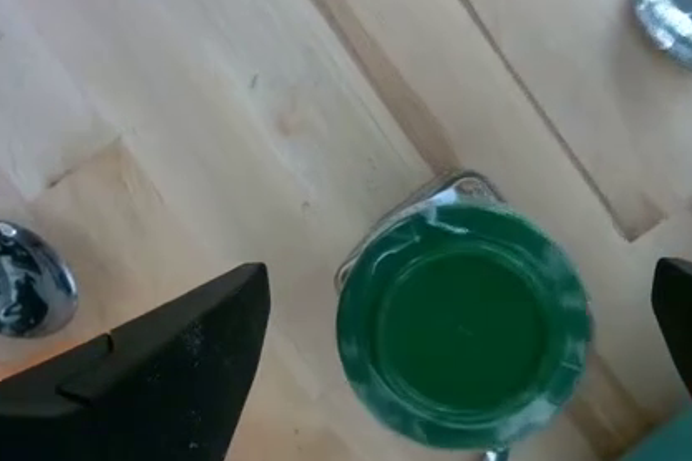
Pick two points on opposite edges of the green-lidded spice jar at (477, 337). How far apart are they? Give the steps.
Real size ≈ 4.5 cm
Endpoints: (362, 242), (562, 407)
Apparent size = √((562 - 362)² + (407 - 242)²) = 259 px
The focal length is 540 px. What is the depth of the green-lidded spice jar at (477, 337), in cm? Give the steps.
Depth = focal length · real size / apparent size = 540 · 4.5 / 259 = 9.4 cm
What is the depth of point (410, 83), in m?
0.197
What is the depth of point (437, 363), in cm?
9.3
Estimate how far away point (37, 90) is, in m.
0.199
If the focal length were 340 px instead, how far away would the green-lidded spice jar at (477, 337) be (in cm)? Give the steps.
Depth = focal length · real size / apparent size = 340 · 4.5 / 259 = 5.9 cm
